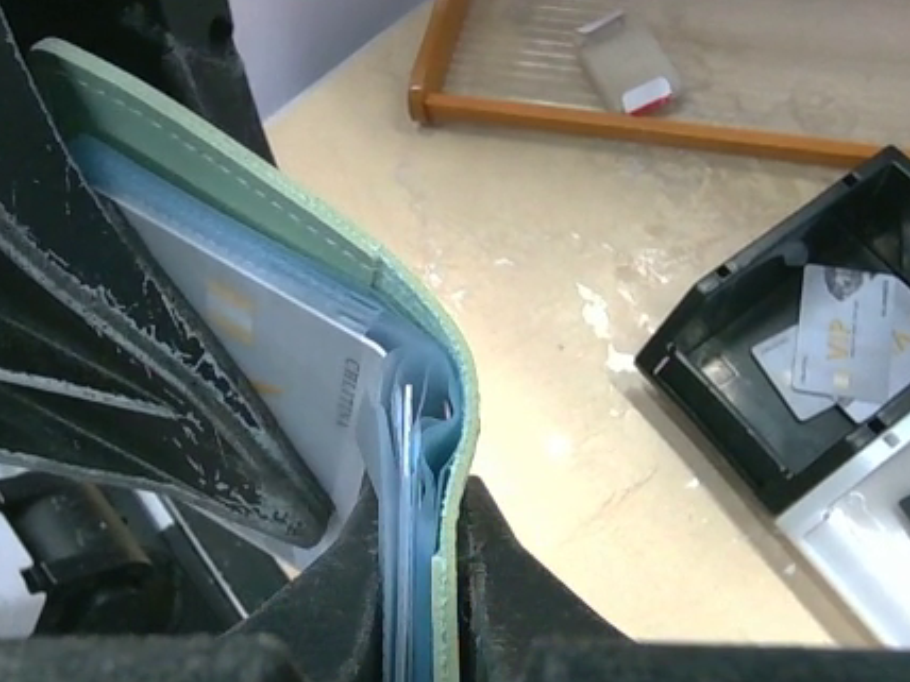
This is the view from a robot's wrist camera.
Q1. If the ratio of the length of the grey card @ (843, 349) to the length of the black bin @ (885, 217) were reported as less than 1, would that be an error?
(1) yes
(2) no
A1. 2

Q2. After spinning the image half a turn, is the black bin @ (885, 217) on the right-hand side?
(1) no
(2) yes
A2. 1

Q3. If you rescaled a life-size picture of the black bin @ (885, 217) to the real size of the grey card @ (843, 349), would it get bigger?
(1) no
(2) yes
A3. 1

